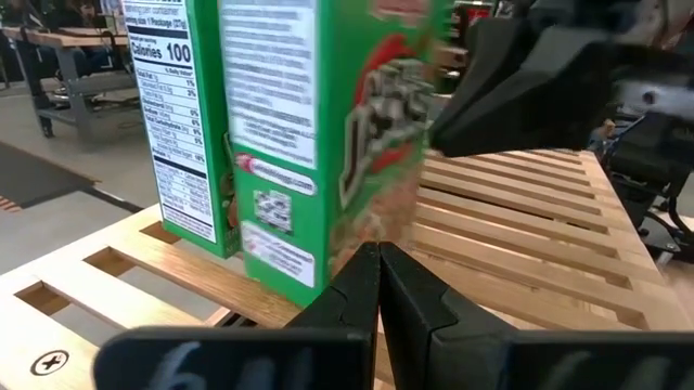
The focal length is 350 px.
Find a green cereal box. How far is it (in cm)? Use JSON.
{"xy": [329, 90], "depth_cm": 9.5}
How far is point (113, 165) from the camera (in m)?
2.556
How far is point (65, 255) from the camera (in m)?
0.150
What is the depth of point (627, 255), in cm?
18.8
